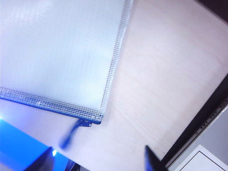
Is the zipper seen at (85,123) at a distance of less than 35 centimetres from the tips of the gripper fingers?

Yes

